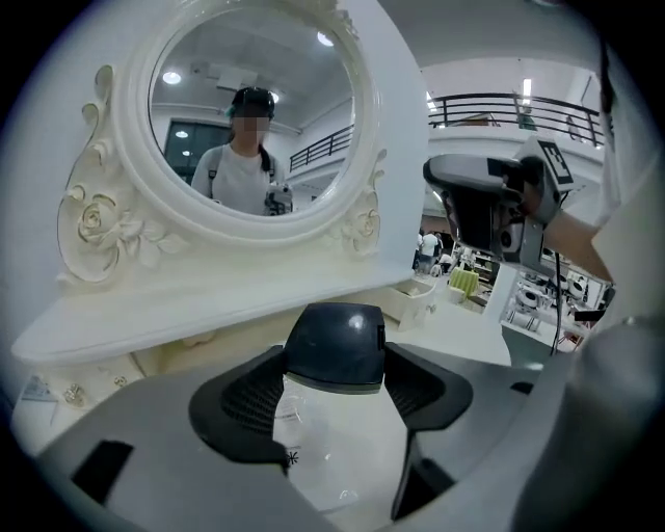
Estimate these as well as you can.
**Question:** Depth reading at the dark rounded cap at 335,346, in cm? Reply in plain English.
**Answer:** I'd say 7.9 centimetres.

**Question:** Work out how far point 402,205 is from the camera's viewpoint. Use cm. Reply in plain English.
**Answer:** Maybe 62.2 centimetres.

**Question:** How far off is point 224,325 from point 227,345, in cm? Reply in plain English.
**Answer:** Roughly 10.2 centimetres.

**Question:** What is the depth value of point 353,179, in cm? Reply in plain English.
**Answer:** Approximately 33.0 centimetres.

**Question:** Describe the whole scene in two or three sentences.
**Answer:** A gripper's jaws hold an object with a dark, rounded top in front of a white vanity with carved floral decoration and an oval mirror. The mirror reflects a person in a white top and dark headwear, and another handheld device is visible on the right. Behind it is a large indoor space with an upper-level railing, people and various items in the background.

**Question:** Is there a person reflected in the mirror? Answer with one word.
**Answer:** Yes

